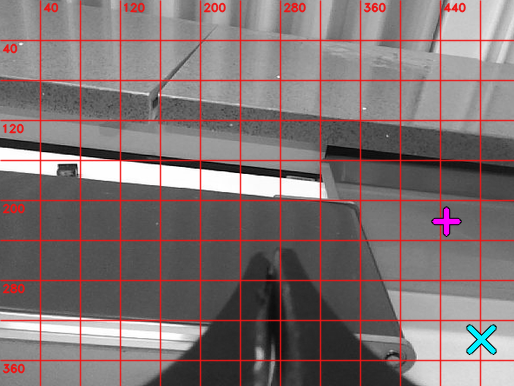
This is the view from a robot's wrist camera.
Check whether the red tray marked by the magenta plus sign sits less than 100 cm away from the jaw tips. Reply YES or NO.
YES.
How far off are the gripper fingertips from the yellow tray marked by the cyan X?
30.4 cm.
